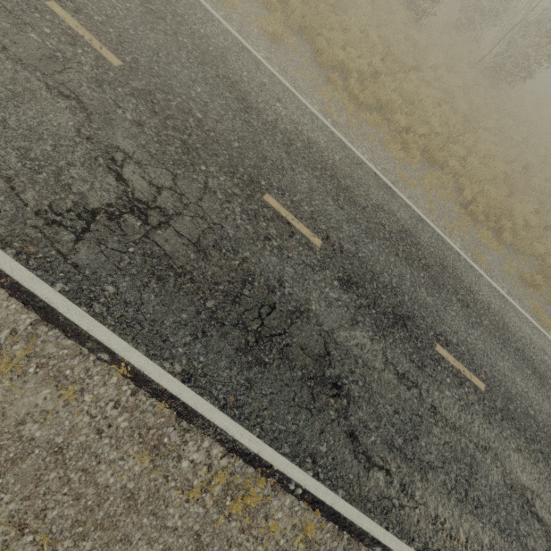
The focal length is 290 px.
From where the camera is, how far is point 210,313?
14.5 ft

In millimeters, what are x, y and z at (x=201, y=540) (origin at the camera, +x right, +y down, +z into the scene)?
(-931, 3327, 3621)

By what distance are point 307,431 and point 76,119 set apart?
611cm

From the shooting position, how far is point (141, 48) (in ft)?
18.2

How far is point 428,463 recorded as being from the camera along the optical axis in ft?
17.2

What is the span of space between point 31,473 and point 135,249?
2.85 m

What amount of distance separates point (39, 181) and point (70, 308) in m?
1.87

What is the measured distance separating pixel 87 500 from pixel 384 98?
40.2ft

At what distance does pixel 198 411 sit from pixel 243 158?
15.1 ft

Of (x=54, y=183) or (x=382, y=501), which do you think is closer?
(x=54, y=183)

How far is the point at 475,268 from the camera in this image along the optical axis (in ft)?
27.9

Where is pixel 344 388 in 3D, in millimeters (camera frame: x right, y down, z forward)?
(1200, 1976, 5000)

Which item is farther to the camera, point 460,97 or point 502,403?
point 460,97

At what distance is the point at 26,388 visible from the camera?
133 inches

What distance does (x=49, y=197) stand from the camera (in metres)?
3.98

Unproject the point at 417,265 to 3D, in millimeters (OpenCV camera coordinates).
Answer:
(3547, -251, 7123)

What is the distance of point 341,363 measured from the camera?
5.14 m

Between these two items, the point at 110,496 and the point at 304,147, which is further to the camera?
the point at 304,147

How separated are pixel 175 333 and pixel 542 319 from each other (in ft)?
37.8

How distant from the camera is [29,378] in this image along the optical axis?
3422 millimetres

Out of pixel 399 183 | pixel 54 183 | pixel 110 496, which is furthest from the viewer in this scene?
pixel 399 183

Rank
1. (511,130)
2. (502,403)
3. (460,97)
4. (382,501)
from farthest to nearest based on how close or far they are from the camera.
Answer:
(511,130), (460,97), (502,403), (382,501)

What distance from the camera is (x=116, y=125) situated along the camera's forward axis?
4.75 metres
